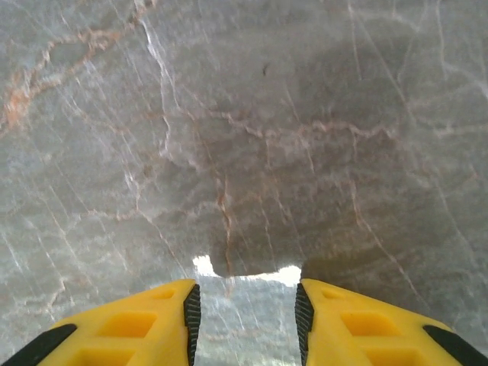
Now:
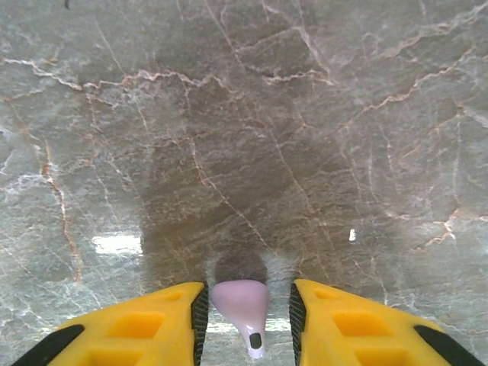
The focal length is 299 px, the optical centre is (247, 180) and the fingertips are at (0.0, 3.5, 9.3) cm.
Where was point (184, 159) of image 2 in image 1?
[344, 201]
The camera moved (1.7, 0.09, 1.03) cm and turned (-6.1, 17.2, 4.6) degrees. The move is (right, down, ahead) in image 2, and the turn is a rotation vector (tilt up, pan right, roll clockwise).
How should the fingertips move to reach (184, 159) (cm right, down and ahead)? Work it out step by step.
Same point in image 1: (344, 201)
Lens distortion: small
Without the rotation = (344, 201) rotated by (6.1, -17.2, -4.6) degrees = (251, 165)
Disparity in x = 251 − 184 = 67 px
Pixels from centre = 251 − 247 = 4 px
Depth = (focal length × move right − pixels from centre × move ahead) / disparity = (299 × 1.7 − 4 × 1.03) / 67 = (508.3 − 4.12) / 67 = 504.18 / 67 = 7.5 cm
Right of the camera = (x − centre x) × depth / focal length = (184 − 247) × 7.5 / 299 = -1.6 cm
Down from the camera = (y − centre y) × depth / focal length = (159 − 180) × 7.5 / 299 = -0.5 cm
Offset = (right, down, depth) − fingertips = (-1.6, -0.5, 7.5) − (0.0, 3.5, 9.3) = (-1.6, -4.0, -1.8) cm
Would the fingertips close on that exact spot? no
